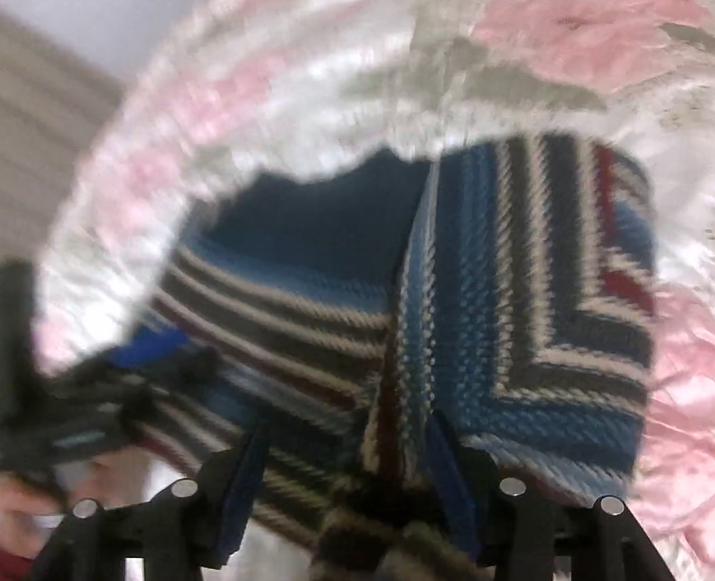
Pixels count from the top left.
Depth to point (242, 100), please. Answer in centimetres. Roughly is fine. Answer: 40cm, roughly.
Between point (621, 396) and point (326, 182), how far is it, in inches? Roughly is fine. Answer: Roughly 10in.
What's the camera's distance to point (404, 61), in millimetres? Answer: Approximately 321mm.
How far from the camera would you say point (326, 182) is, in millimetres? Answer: Looks like 287mm.
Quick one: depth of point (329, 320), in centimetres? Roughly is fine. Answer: Approximately 22cm.
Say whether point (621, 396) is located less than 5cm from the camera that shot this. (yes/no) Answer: no
